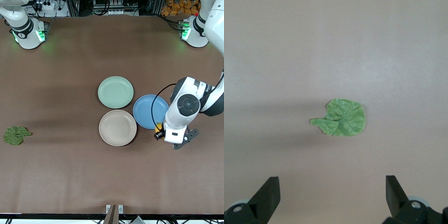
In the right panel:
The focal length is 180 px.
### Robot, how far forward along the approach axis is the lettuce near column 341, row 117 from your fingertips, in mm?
Around 329mm forward.

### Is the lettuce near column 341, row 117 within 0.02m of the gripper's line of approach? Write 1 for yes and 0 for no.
1

